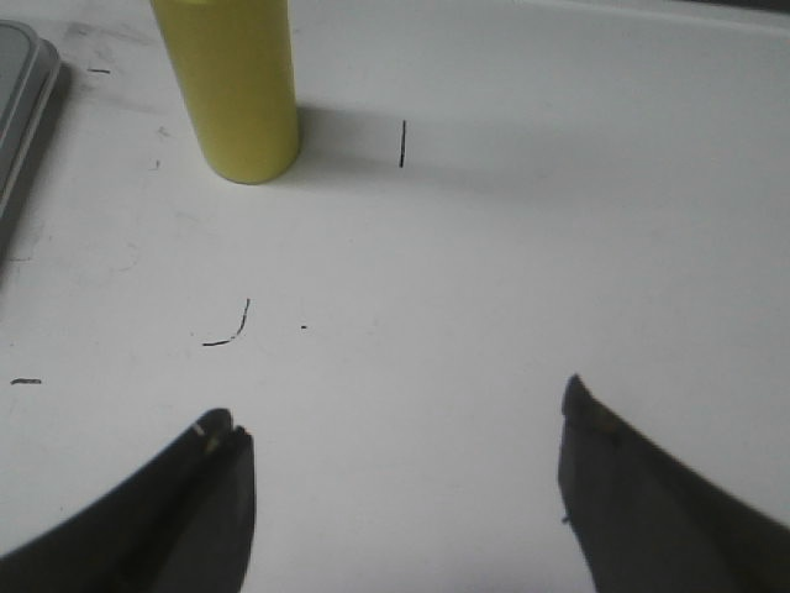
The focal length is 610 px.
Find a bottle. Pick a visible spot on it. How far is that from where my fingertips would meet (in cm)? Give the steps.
Where the fingertips would meet: pixel (406, 449), depth ≈ 11.7 cm
Bottle: pixel (228, 46), depth ≈ 28.6 cm
Ahead = object depth - fingertip depth = 28.6 - 11.7 = 16.9 cm
Right of the fingertips ≈ -7.9 cm
Down from the fingertips ≈ -14.2 cm
Total distance = √(ahead² + right² + down²) = √(16.9² + (-7.9)² + (-14.2)²) = 23.4 cm
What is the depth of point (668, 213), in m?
0.406
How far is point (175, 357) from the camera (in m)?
0.340
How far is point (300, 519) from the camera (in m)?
0.311
